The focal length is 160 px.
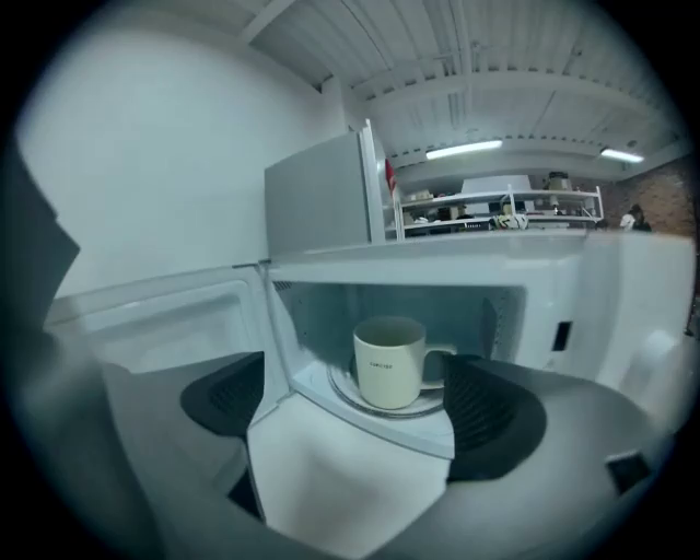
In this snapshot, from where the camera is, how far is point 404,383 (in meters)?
0.168

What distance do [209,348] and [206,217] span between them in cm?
70.4

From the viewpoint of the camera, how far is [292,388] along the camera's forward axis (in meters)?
0.258

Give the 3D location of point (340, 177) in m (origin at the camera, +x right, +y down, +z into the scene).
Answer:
(-0.040, -0.374, 0.556)

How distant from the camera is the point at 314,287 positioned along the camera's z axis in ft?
1.045

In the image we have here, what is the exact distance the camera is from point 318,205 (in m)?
0.607

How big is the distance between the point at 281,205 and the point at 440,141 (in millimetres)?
3272

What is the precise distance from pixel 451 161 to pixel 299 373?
4.065m

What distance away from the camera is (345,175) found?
0.548 m

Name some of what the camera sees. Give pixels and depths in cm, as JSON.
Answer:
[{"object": "cream cup", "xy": [388, 364], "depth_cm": 16.3}]

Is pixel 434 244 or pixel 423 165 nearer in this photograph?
pixel 434 244

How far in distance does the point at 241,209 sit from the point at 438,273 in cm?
91.7

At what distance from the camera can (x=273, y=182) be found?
2.214ft

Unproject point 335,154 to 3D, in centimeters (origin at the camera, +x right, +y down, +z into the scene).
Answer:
(-6.2, -47.8, 54.8)

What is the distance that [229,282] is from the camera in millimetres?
184

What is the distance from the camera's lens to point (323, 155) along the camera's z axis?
0.567 m

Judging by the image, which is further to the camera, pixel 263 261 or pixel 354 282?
pixel 263 261

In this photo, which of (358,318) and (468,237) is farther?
(358,318)
